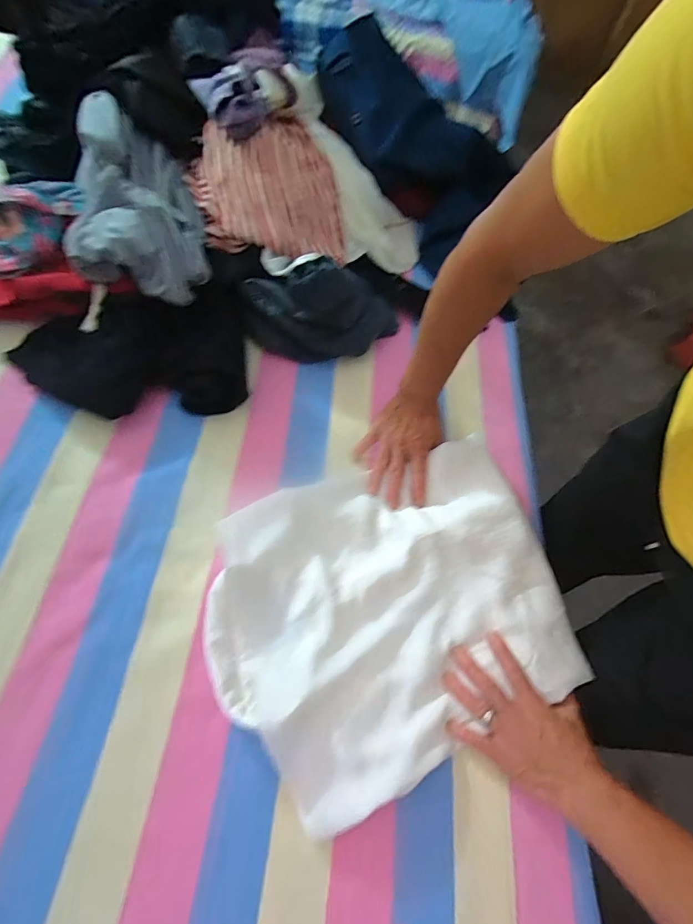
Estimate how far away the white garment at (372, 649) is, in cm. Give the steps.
Opposite edges: (221, 711), (530, 524)
True size ≈ 39.2 cm
Size in pixels = √((530 − 221)² + (711 − 524)²) = 361 px
Focal length ≈ 410 px
Depth = focal length × true size / size in pixels = 410 × 39.2 / 361 = 44.5 cm
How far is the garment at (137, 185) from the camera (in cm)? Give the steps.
Opposite edges: (105, 91), (105, 283)
True size ≈ 24.5 cm
Size in pixels = 283 − 91 = 192 px
Depth = focal length × true size / size in pixels = 410 × 24.5 / 192 = 52.3 cm
